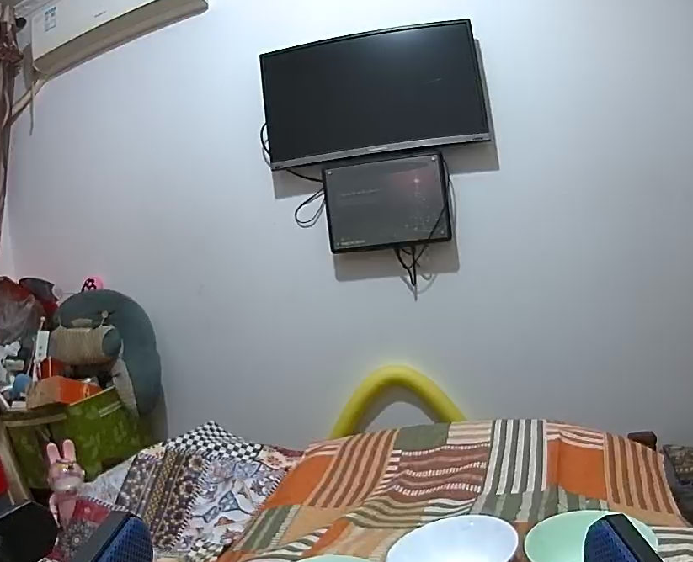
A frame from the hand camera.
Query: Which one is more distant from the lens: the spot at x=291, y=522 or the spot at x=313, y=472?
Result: spot at x=313, y=472
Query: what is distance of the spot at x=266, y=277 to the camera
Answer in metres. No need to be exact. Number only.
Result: 1.8
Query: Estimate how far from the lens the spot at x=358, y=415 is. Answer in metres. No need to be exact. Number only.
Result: 1.8
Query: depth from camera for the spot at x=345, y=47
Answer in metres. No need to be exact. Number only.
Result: 1.7
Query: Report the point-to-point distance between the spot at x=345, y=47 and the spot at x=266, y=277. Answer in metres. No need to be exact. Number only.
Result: 0.9
